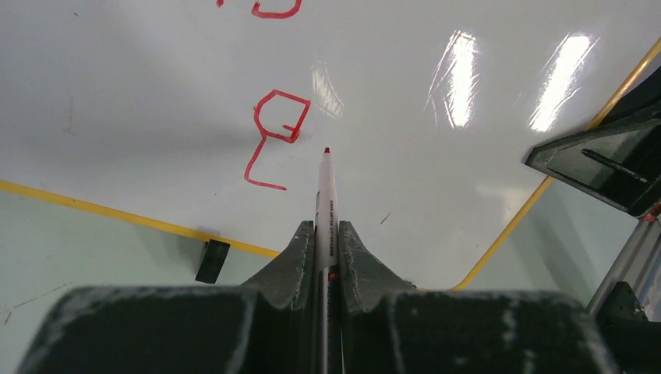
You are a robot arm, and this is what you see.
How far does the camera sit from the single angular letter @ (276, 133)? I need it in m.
Looks like 0.195 metres.
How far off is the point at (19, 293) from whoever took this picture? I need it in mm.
It's 185 millimetres away.
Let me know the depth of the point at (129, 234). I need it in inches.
Estimated at 8.5 inches.
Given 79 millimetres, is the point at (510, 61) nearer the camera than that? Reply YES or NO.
NO
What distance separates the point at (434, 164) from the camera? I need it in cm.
Close to 22.6 centimetres.
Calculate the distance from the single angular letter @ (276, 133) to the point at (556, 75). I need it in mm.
Roughly 178 millimetres in a straight line.
